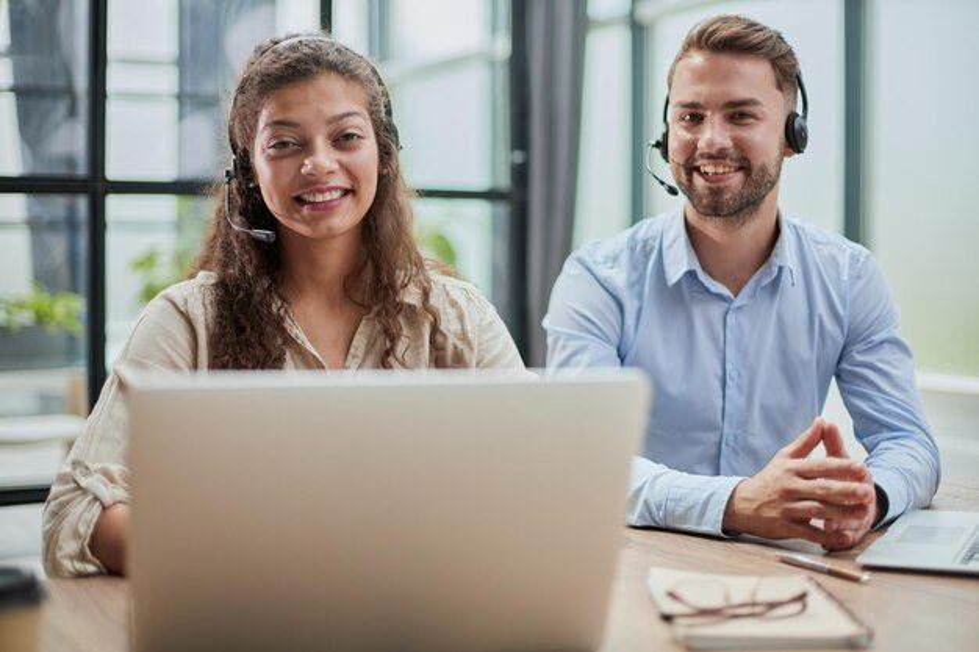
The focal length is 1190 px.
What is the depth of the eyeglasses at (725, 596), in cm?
120.5
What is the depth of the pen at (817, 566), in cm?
144.2
